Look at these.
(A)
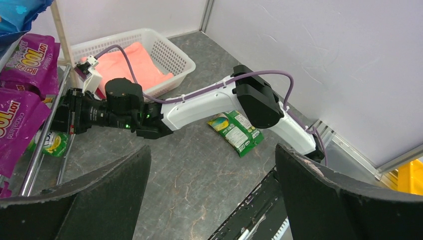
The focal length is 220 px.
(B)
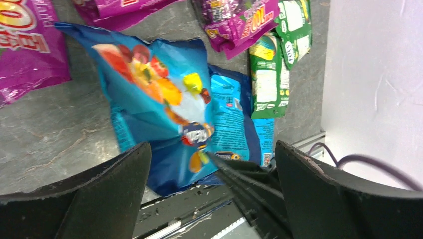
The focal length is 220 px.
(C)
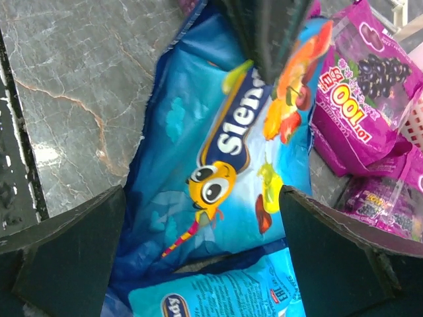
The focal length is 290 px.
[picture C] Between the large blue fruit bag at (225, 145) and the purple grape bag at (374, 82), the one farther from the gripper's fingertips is the purple grape bag.
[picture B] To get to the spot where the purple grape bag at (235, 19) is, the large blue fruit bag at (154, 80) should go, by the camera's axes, 9 centimetres to the right, 10 centimetres up and 8 centimetres forward.
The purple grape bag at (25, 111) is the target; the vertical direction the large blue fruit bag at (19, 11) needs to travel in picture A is down.
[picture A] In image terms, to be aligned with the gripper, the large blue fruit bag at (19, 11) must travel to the right.
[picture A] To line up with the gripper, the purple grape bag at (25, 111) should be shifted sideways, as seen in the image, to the right.
